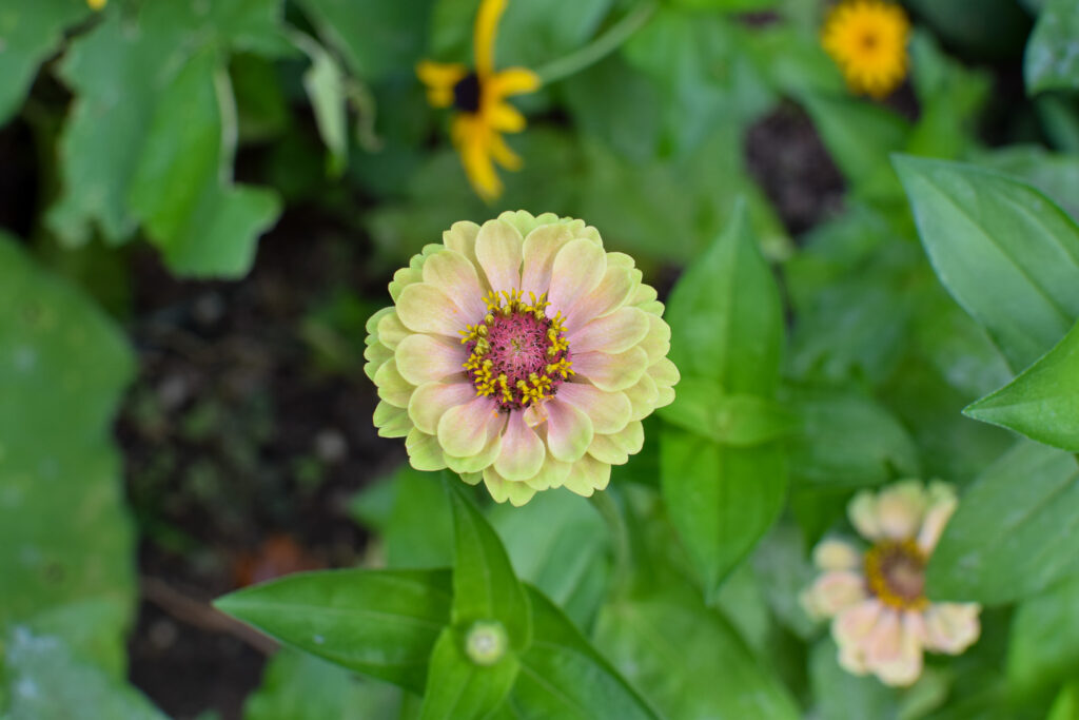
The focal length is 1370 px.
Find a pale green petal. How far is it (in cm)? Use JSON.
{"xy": [612, 332], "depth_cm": 29.5}
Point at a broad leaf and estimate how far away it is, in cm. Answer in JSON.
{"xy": [353, 618], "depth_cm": 34.5}
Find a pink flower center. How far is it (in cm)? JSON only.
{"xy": [517, 351], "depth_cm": 30.5}
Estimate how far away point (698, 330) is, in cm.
38.6
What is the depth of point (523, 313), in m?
0.31
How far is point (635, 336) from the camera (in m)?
0.29
